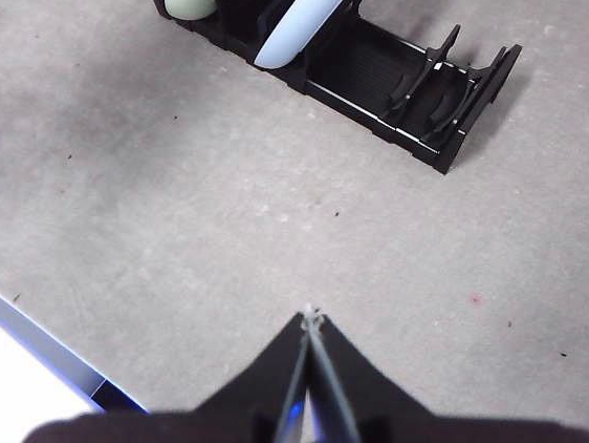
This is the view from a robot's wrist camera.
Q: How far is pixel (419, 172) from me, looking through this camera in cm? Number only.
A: 50.0
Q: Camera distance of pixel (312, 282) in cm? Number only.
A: 46.6
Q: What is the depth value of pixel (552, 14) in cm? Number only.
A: 56.0
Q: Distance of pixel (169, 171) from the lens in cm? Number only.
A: 52.0
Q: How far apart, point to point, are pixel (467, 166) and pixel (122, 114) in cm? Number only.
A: 38.8
